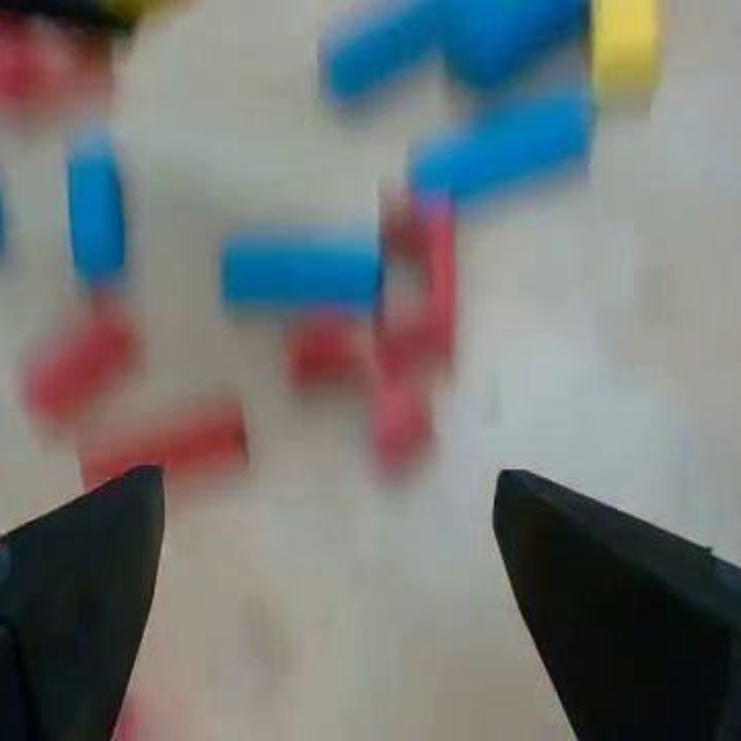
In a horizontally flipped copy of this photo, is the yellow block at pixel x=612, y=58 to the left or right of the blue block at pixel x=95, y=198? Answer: Left
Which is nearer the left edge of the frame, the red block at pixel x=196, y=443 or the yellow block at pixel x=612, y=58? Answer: The red block
